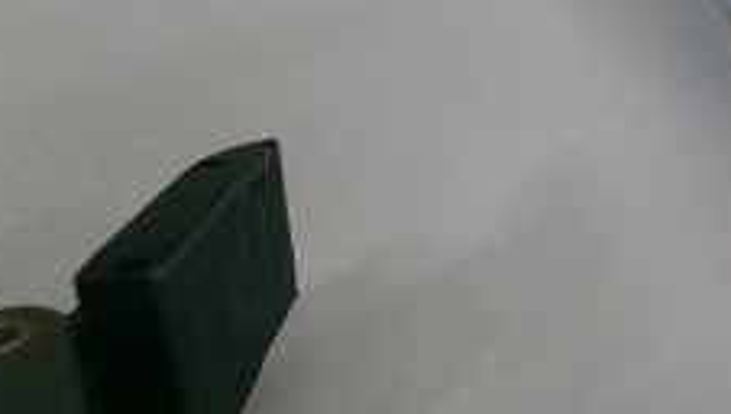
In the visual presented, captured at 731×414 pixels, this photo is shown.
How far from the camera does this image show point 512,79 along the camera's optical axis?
16.8cm

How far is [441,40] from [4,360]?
124 mm

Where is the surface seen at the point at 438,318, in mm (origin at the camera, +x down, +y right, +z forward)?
(22, 15, 140)

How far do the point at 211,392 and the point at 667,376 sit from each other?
0.098 metres

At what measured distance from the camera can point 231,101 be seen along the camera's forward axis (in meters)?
0.158

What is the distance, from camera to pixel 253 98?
15.8 cm

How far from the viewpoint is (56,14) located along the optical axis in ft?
0.534

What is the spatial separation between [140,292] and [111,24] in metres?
0.106

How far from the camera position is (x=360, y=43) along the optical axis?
167 mm

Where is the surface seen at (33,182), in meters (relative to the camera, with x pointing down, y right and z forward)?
(-0.005, -0.062, 0.146)

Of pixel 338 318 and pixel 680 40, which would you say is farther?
pixel 680 40

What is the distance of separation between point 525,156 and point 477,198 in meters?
0.017

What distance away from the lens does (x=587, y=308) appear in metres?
0.143

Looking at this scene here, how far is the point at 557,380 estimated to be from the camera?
13.6 centimetres

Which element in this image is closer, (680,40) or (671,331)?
(671,331)

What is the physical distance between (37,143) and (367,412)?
0.273 feet

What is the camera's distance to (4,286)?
0.136 metres

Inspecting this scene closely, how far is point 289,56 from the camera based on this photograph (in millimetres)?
164

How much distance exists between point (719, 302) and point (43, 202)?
0.461 ft

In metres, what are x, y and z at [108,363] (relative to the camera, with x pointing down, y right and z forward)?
(0.016, -0.026, 0.078)
